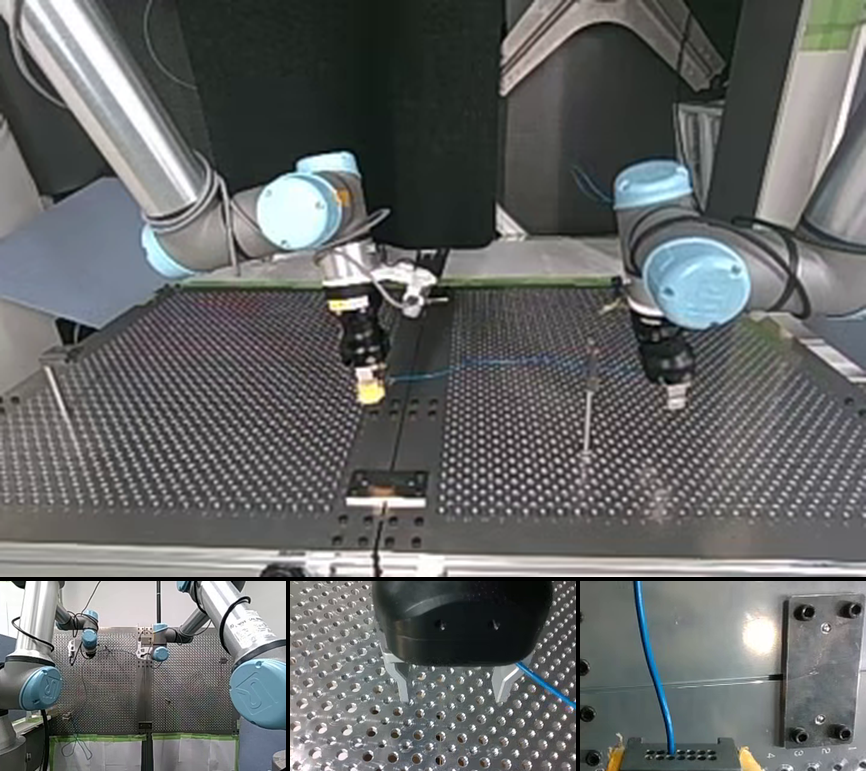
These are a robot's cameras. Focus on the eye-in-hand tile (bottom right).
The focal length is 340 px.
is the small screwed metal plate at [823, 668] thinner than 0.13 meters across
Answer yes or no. yes
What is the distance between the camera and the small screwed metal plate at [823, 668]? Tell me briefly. The small screwed metal plate at [823, 668] appears at a camera distance of 22.0 centimeters.
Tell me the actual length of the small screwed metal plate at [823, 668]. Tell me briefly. Physically, the small screwed metal plate at [823, 668] is about 10.0 centimeters in length.
